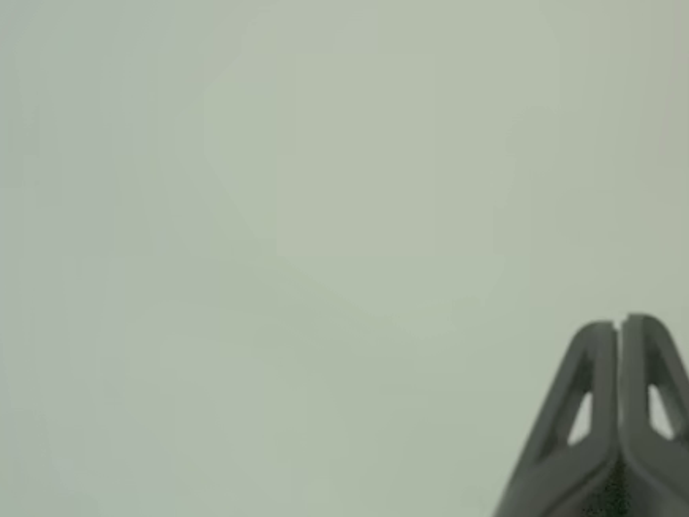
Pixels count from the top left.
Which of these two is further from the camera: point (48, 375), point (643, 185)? point (48, 375)
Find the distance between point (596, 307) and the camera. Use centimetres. 61.5 cm
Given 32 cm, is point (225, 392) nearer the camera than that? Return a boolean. false
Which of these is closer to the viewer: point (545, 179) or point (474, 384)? point (545, 179)
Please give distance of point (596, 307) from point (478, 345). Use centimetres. 10.9 cm
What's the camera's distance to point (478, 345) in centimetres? 66.8 cm
